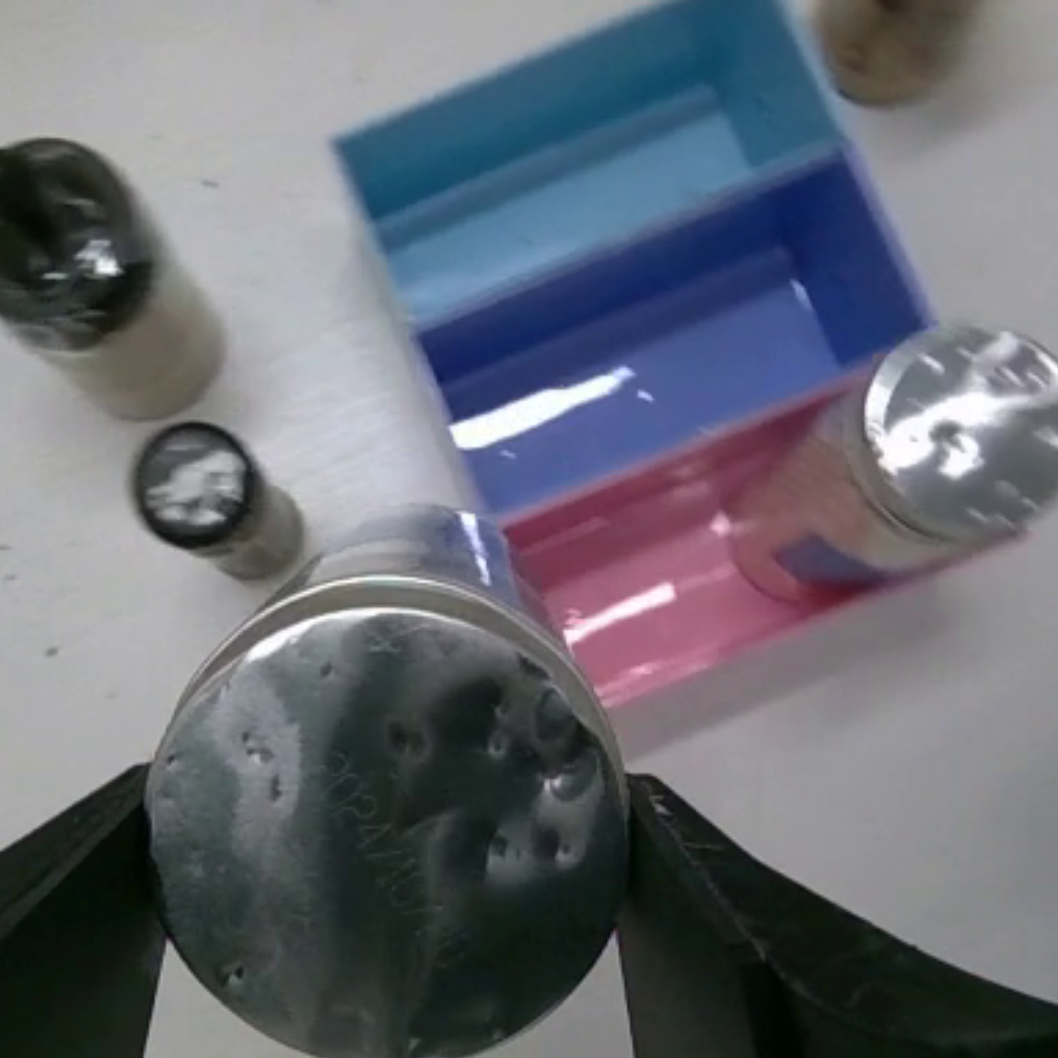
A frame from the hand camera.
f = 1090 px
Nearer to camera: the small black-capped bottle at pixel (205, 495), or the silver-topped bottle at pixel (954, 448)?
The silver-topped bottle
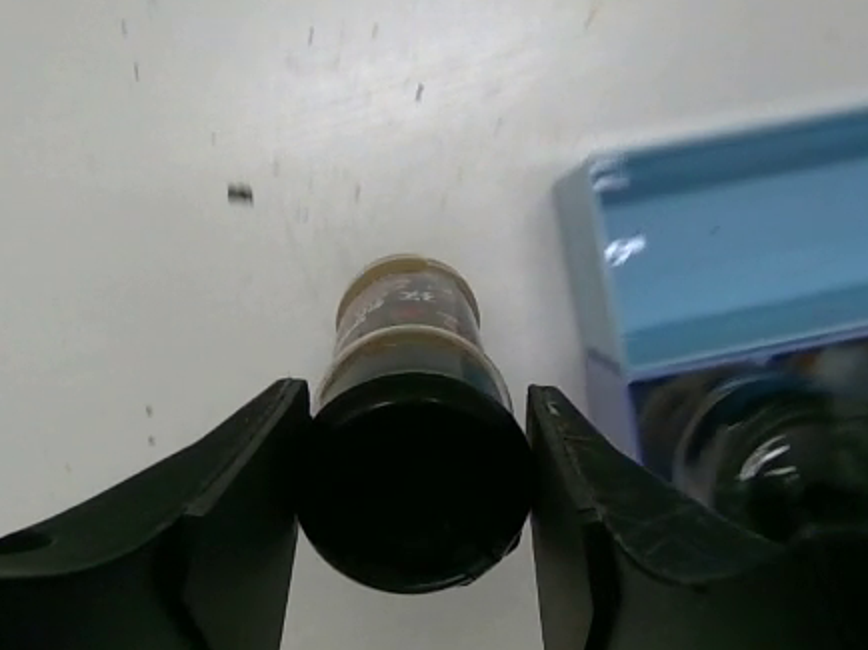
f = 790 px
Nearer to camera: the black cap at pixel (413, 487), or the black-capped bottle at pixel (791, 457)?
The black cap
